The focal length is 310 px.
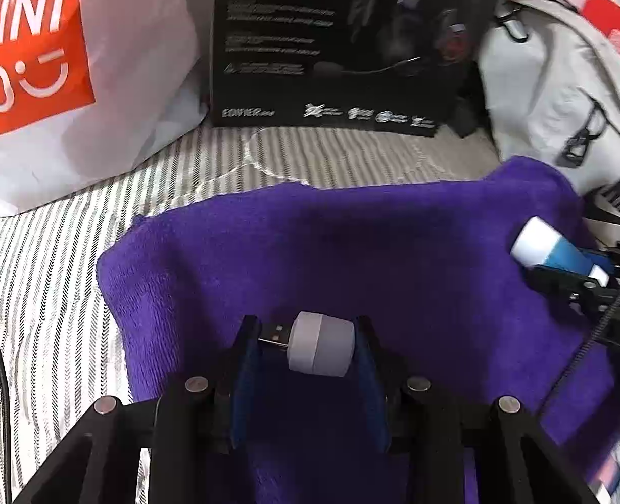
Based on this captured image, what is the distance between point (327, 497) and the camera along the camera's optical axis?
4.13 inches

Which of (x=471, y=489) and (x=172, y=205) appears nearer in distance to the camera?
(x=471, y=489)

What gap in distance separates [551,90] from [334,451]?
312 millimetres

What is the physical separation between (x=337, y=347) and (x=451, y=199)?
0.125m

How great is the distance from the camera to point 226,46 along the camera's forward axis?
0.553 feet

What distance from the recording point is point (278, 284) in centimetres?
15.2

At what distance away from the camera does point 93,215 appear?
16.7 cm

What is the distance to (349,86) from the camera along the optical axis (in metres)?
0.215

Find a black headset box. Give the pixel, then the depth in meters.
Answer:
(351,11), 0.160 meters

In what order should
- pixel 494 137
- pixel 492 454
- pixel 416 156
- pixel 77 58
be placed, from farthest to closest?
pixel 494 137 > pixel 416 156 > pixel 77 58 > pixel 492 454

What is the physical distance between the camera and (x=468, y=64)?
0.204 m

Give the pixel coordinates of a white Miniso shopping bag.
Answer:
[33, 62]

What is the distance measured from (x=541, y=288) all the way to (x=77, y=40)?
29.1cm

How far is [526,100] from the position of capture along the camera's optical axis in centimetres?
21.5

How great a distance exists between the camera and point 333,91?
0.712ft

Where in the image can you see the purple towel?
(361, 248)

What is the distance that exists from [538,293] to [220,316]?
0.711 feet

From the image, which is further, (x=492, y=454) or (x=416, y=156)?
(x=416, y=156)

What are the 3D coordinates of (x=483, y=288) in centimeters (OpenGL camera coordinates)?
(11.3, -2.4, -17.8)

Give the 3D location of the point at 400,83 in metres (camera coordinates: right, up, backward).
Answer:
(0.074, 0.136, -0.218)
